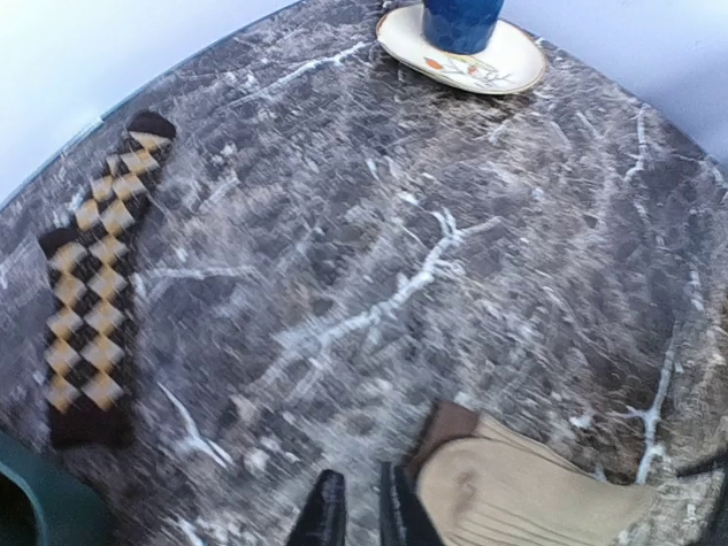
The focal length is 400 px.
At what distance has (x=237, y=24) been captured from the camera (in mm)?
433

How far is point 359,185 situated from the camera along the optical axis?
0.315 meters

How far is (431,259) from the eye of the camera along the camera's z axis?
0.289 m

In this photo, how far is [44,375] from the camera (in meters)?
0.225

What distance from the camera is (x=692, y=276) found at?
0.982ft

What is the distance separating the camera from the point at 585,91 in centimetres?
41.2

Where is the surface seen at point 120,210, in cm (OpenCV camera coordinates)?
(-20.1, -5.2, 28.1)

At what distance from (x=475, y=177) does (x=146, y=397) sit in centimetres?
31.0

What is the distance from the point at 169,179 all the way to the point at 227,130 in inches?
2.85

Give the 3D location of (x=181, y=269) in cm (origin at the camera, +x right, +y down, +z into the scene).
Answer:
(-13.6, -0.3, 27.2)

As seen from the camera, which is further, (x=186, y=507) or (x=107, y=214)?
(x=107, y=214)

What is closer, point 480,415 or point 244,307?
point 480,415

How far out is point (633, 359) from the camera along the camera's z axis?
0.852 feet

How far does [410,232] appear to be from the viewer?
0.975ft

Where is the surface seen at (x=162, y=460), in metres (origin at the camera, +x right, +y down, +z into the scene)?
(-0.129, 0.121, 0.212)

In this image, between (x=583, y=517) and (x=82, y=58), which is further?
(x=82, y=58)

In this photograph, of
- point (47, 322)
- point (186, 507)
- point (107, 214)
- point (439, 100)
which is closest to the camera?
point (186, 507)

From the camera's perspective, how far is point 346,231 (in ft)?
0.967

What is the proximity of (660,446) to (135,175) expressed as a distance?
49.0cm

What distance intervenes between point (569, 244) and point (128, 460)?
37.3 centimetres

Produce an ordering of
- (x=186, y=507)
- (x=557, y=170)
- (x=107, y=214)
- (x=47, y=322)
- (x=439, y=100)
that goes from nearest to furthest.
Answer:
1. (x=186, y=507)
2. (x=47, y=322)
3. (x=107, y=214)
4. (x=557, y=170)
5. (x=439, y=100)

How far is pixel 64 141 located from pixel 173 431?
0.346 metres

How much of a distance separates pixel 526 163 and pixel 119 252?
14.24 inches
